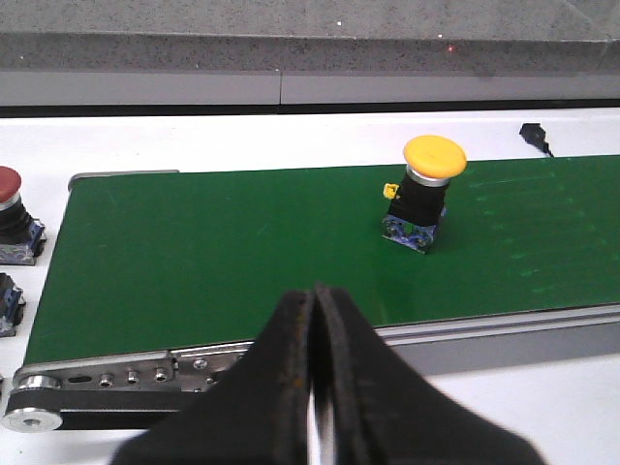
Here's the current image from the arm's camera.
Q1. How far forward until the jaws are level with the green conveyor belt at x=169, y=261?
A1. 18.6 centimeters in the pointing direction.

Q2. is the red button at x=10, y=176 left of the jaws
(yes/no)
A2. Yes

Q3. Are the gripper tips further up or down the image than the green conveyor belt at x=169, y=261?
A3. In the image, the gripper tips appear further down.

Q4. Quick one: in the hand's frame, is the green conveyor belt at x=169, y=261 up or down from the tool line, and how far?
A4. You'd move 6.7 centimeters down.

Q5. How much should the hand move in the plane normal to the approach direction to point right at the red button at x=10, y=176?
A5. Move the gripper 21.2 centimeters left and 2.5 centimeters down.

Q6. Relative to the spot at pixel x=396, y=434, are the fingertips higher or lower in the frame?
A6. In the frame, the fingertips appear higher than the spot at pixel x=396, y=434.

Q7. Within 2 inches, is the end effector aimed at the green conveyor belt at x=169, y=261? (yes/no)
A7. No

